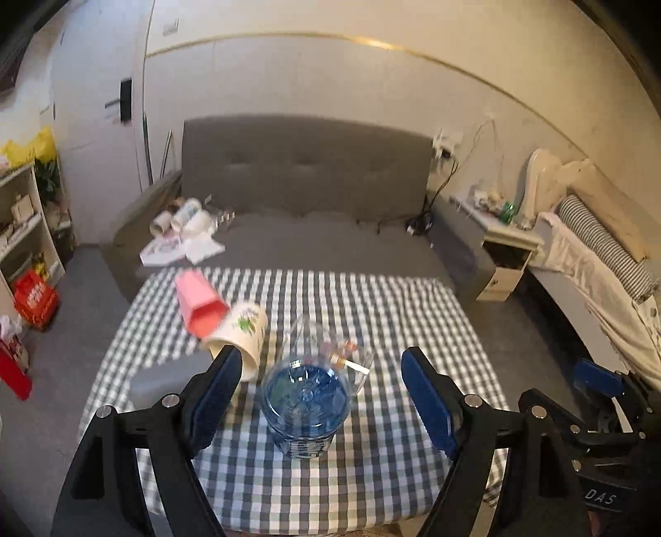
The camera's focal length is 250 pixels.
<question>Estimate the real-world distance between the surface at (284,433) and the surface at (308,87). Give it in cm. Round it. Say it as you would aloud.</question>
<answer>one hundred twenty-two centimetres</answer>
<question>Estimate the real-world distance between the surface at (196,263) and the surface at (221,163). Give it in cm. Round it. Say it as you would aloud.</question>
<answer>fifty-one centimetres</answer>
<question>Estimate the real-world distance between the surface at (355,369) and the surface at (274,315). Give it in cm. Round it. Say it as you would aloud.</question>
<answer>sixteen centimetres</answer>
